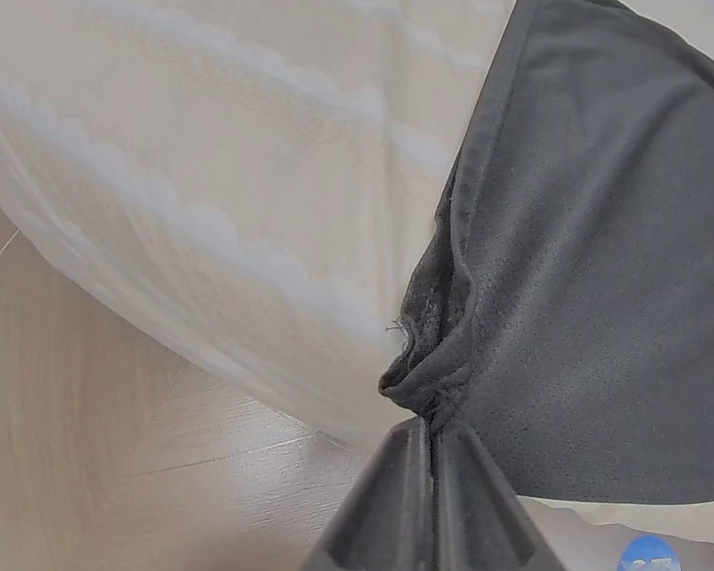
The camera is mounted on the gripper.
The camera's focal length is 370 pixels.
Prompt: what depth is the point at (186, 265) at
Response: Around 14.7 cm.

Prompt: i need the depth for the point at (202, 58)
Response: Around 14.8 cm.

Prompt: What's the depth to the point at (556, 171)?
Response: Around 15.1 cm.

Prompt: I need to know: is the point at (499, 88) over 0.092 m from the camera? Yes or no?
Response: Yes.

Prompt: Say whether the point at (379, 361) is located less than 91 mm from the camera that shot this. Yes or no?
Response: No.

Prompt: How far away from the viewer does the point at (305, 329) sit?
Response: Around 13.8 cm.

